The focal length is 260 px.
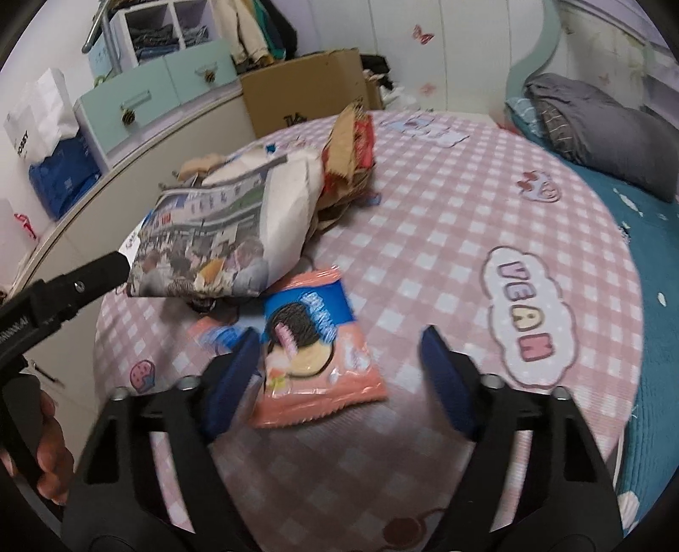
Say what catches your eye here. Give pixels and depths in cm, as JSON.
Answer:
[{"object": "pink cookie packet", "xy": [313, 349], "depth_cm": 12.3}, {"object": "small blue wrapper", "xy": [215, 333], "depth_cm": 15.4}]

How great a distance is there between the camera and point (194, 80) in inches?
29.46

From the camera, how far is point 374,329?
13.8cm

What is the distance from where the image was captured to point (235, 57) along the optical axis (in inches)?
34.76

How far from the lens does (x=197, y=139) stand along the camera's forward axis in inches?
30.63

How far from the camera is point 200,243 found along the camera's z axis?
153 mm

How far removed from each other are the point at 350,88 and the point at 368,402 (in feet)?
3.495

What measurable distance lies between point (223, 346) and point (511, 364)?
0.166 meters

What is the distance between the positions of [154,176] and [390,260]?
836 millimetres

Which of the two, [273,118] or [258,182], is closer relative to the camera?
[258,182]

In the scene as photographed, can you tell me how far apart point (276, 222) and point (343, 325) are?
6.9cm

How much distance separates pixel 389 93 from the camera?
119.0cm

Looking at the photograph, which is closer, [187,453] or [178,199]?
[187,453]

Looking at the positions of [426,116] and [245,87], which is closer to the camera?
[426,116]

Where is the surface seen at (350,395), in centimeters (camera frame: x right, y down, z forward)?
(0.4, 6.0, 10.7)

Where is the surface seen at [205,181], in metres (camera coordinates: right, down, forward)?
(-0.116, -0.068, 0.193)

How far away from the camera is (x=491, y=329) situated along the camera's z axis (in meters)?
0.121

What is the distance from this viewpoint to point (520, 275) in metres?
0.138
